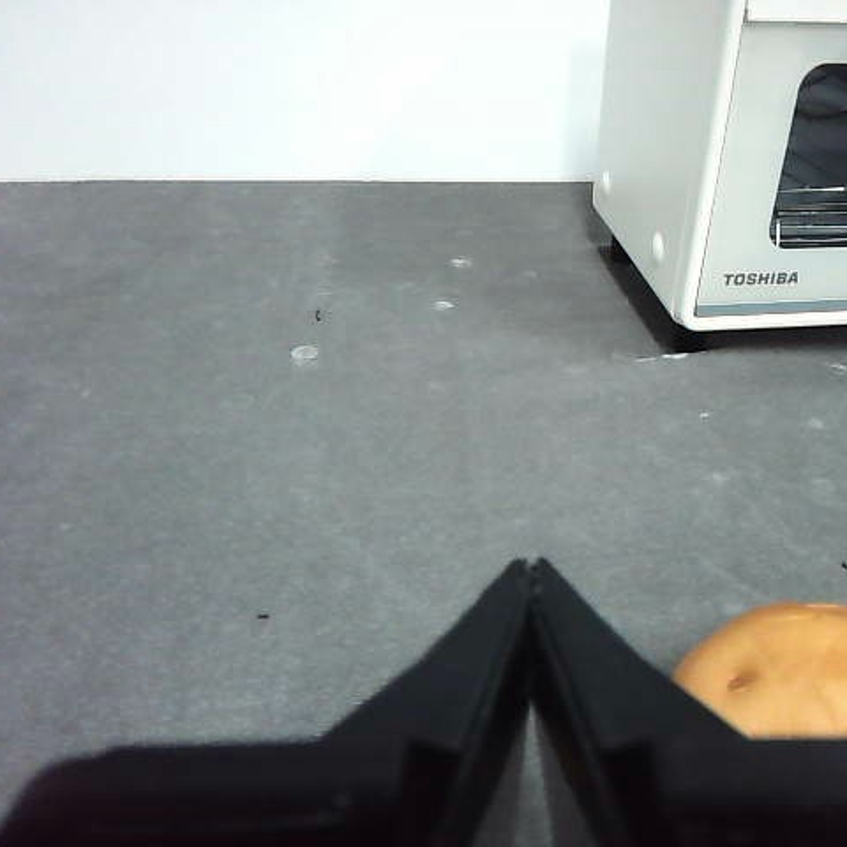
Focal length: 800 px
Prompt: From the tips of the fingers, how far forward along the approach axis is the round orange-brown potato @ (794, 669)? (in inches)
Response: 2.2

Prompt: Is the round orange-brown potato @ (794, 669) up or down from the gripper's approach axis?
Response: down

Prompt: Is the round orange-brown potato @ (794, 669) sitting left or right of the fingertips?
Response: right

